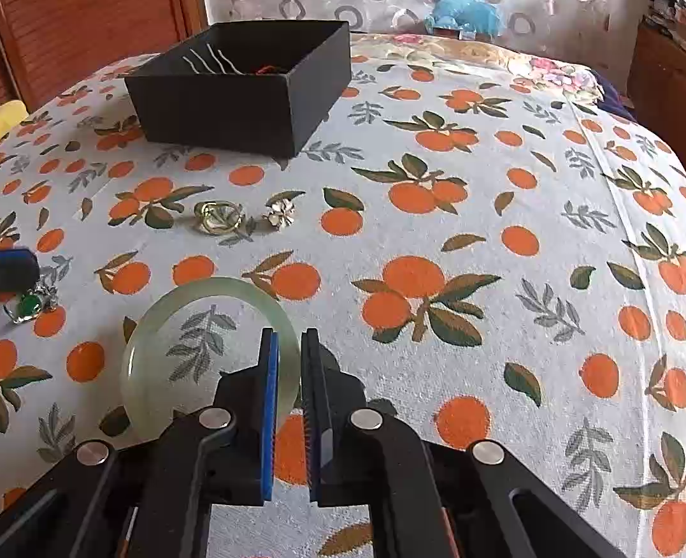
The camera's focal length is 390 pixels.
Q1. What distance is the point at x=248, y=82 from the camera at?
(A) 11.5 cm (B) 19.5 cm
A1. B

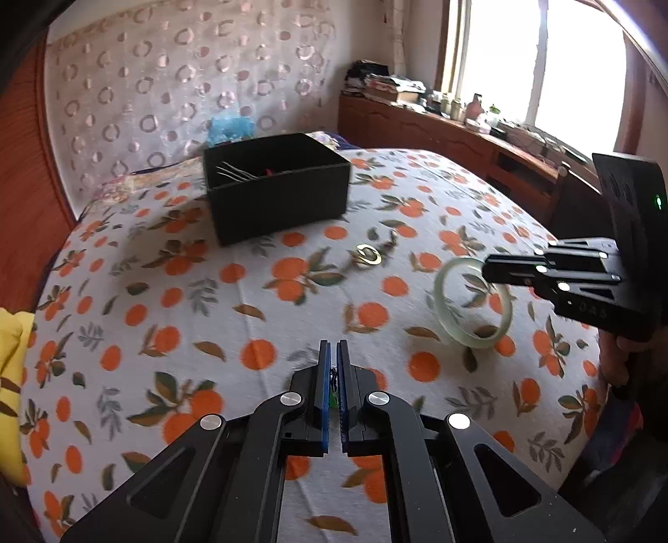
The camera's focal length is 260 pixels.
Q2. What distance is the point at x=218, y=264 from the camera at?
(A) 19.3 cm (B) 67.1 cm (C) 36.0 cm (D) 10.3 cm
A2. A

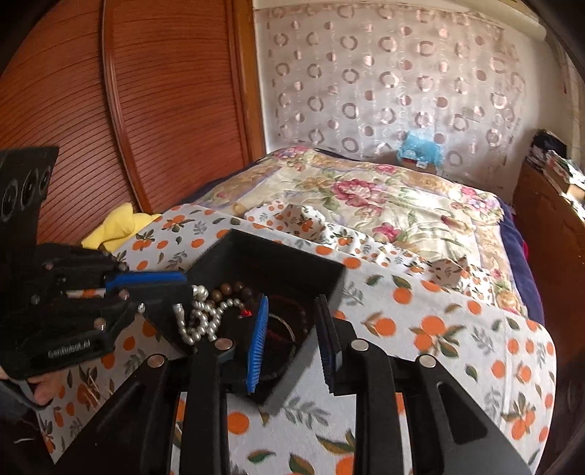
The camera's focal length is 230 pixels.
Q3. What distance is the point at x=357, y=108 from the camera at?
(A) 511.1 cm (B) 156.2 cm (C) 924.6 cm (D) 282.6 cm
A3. B

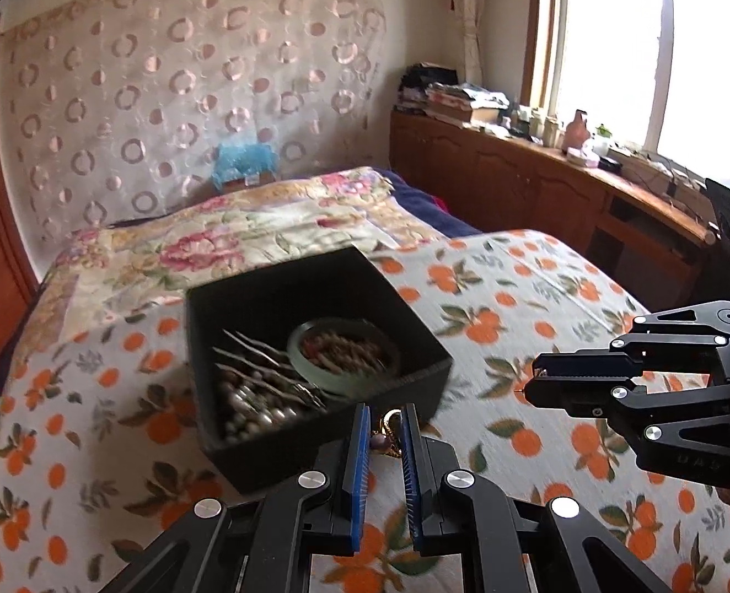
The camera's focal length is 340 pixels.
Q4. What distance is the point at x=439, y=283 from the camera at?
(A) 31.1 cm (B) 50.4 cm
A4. A

